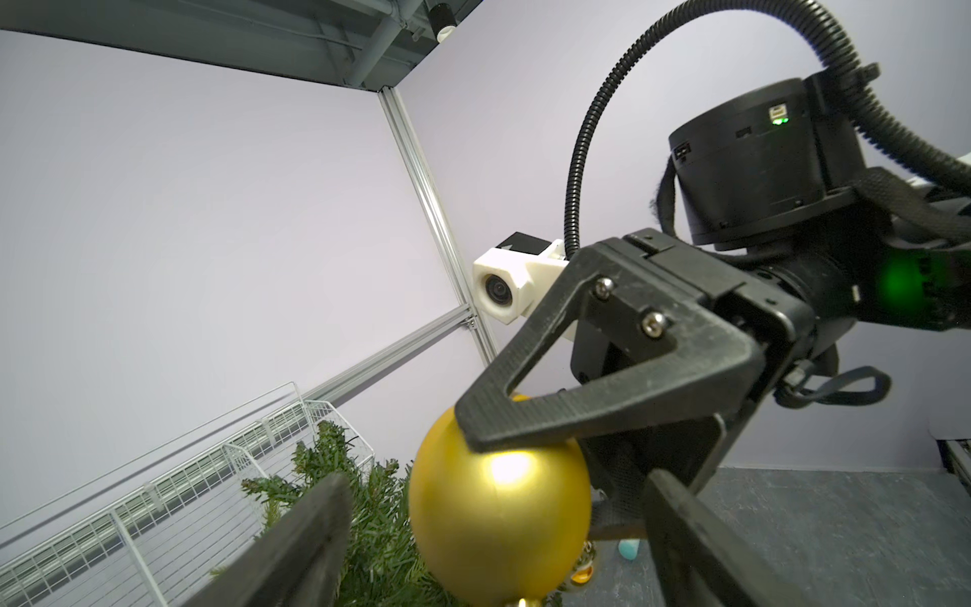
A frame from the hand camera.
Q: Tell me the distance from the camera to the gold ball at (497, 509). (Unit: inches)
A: 3.6 inches
